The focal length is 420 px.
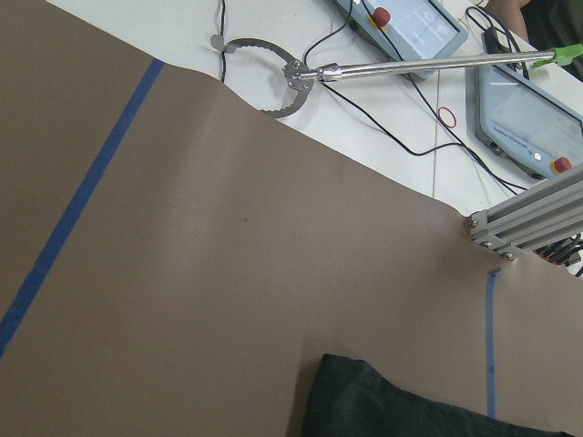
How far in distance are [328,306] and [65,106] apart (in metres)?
0.264

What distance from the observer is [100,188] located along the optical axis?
315 millimetres

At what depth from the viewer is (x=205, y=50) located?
1.814 ft

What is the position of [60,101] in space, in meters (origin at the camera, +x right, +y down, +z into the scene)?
(-0.179, -0.092, 0.327)

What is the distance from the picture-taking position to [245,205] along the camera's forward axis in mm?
364

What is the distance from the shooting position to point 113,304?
288 mm

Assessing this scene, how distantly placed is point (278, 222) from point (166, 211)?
96 millimetres

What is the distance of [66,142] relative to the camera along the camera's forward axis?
0.317m

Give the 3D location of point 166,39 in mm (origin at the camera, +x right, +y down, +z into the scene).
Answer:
(-157, -227, 530)

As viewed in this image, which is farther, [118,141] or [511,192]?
[511,192]

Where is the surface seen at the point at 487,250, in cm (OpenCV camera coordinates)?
(22.1, 3.4, 47.9)

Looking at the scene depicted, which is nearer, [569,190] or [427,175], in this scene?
[569,190]

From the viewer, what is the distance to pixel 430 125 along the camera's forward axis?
2.321ft

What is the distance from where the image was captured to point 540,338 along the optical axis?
0.465m

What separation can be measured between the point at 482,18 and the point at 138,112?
902mm

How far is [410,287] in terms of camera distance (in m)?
0.411

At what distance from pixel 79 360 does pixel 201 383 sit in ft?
0.263

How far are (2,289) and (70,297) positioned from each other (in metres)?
0.039

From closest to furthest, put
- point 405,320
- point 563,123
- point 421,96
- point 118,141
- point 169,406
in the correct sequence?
point 169,406 → point 118,141 → point 405,320 → point 421,96 → point 563,123

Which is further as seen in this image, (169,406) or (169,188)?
(169,188)

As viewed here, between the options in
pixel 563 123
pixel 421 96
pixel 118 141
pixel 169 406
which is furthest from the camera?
pixel 563 123

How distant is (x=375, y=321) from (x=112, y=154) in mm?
261

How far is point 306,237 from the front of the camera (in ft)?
1.244
